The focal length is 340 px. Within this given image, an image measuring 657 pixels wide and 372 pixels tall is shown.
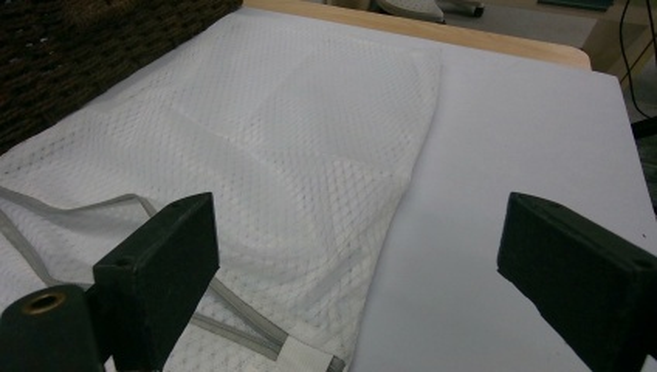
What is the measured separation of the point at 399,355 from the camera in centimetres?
16.3

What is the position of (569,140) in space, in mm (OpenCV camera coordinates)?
(192, -36, 265)

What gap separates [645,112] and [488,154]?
1.405 m

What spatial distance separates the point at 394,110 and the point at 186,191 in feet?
0.585

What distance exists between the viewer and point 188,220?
7.8cm

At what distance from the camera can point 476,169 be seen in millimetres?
245

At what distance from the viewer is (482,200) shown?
226 millimetres

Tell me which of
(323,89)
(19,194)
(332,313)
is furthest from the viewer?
(323,89)

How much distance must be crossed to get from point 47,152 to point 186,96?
0.113 metres

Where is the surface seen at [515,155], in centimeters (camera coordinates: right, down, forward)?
(14.2, -2.3, 25.4)

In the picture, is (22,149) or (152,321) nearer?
(152,321)

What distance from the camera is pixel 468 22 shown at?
1744 mm

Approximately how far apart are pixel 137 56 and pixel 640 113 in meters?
1.573

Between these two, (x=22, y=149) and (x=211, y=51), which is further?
(x=211, y=51)

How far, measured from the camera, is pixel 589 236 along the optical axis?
2.83 inches

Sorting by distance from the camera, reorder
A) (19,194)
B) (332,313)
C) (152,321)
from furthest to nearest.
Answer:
(19,194), (332,313), (152,321)

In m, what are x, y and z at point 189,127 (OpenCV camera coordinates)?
(-0.111, -0.047, 0.271)

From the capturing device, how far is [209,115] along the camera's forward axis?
0.932ft

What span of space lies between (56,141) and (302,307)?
0.776 feet

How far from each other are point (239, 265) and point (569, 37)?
208.1 cm

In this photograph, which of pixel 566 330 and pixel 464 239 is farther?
pixel 464 239

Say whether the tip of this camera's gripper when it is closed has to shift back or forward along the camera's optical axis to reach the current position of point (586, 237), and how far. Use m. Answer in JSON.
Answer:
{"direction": "back", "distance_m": 0.041}

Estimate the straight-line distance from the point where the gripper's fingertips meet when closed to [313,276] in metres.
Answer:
0.089

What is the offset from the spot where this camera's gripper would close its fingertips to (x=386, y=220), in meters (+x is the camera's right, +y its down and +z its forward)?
(0.028, 0.016, 0.100)

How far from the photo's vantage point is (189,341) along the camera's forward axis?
166 mm

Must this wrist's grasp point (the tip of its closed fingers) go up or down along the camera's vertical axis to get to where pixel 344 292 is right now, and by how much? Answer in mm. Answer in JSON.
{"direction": "down", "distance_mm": 51}

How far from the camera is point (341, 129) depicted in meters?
0.273
